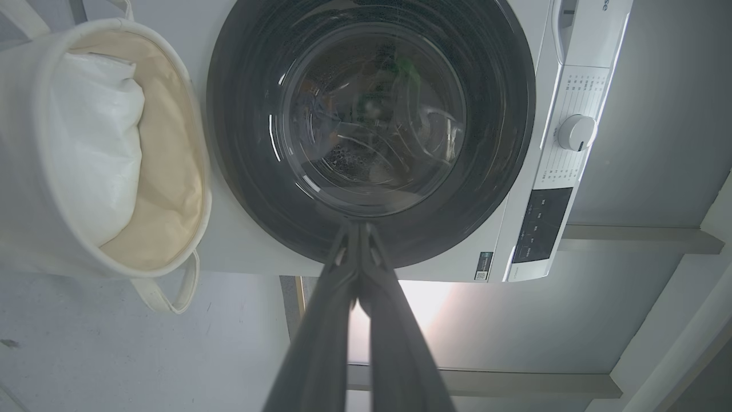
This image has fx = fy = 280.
1. What's the distance to pixel (230, 325) from the camera position?
94.3 cm
2. Please tell me the depth of pixel (246, 313) as seen from the camera.
105.3 cm
3. Out of pixel (372, 110) and pixel (213, 377), which one is the farther away?
Pixel (213, 377)
